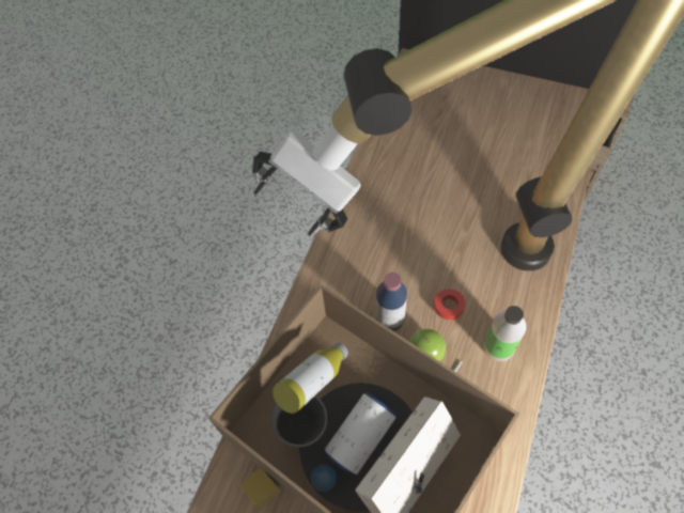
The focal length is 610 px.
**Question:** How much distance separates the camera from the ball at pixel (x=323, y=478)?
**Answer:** approximately 995 mm

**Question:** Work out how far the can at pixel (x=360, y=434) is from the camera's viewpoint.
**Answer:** approximately 1000 mm

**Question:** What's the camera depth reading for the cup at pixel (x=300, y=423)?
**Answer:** approximately 1059 mm

